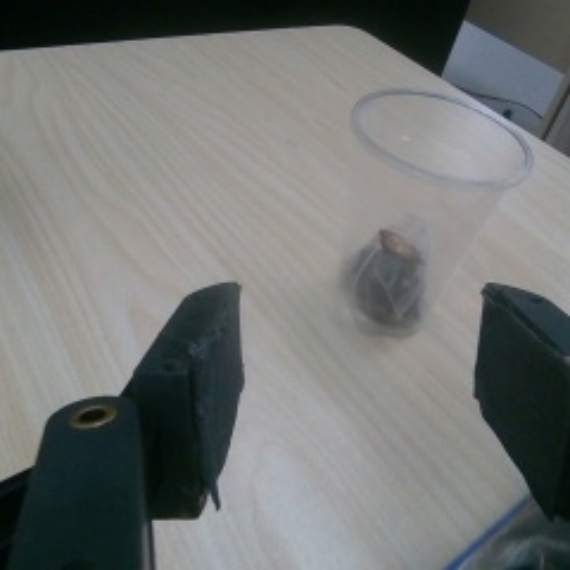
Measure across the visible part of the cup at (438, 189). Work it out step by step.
True size: about 9.2 cm
Opposite edges: (431, 307), (444, 96)
Size in pixels = sqrt((444 - 431)^2 + (307 - 96)^2) = 211 px
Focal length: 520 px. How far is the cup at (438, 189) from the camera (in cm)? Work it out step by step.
Depth = focal length * true size / size in pixels = 520 * 9.2 / 211 = 22.7 cm
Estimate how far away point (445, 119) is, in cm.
22.4
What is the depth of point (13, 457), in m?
0.179
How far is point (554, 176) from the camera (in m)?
0.380
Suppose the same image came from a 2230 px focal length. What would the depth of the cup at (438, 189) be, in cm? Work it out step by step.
Depth = focal length * true size / size in pixels = 2230 * 9.2 / 211 = 97.2 cm
